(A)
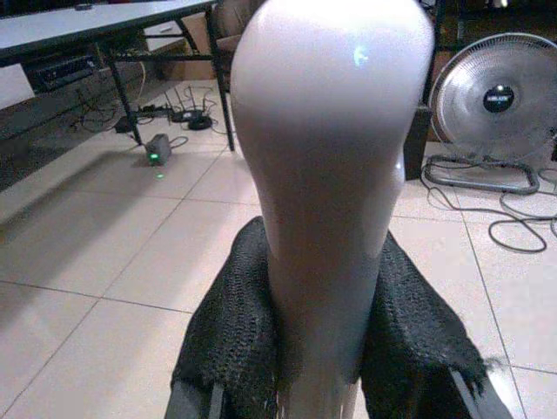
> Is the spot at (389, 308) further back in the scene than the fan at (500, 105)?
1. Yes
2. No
2. No
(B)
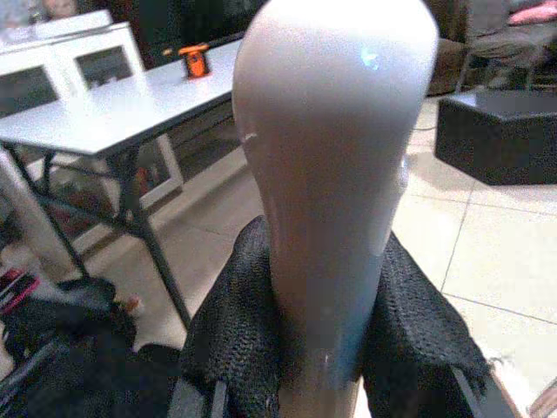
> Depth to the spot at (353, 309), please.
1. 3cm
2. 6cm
2. 6cm
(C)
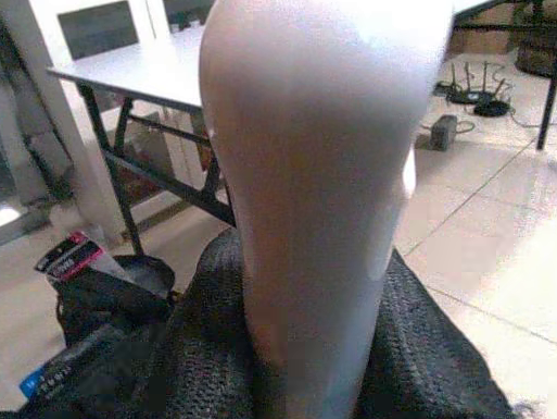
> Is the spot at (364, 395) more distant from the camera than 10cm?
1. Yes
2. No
2. No
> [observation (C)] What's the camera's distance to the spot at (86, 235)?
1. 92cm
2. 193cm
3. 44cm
1. 92cm
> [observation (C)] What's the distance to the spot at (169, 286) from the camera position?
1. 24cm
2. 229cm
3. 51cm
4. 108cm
4. 108cm
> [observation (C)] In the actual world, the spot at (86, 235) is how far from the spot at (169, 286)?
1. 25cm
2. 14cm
1. 25cm
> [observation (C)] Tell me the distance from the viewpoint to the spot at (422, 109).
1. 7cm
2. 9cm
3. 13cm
1. 7cm
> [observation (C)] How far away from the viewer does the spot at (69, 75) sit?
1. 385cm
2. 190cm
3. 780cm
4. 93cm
4. 93cm
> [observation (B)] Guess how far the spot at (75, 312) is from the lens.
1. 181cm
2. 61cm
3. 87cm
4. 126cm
3. 87cm
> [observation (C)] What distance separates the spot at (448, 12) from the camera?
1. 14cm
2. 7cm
2. 7cm
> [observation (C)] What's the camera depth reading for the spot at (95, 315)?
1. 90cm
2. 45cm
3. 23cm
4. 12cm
1. 90cm
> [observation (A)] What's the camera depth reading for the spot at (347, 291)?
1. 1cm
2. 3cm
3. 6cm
3. 6cm
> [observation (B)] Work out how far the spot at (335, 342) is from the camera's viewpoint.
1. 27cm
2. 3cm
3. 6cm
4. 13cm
3. 6cm
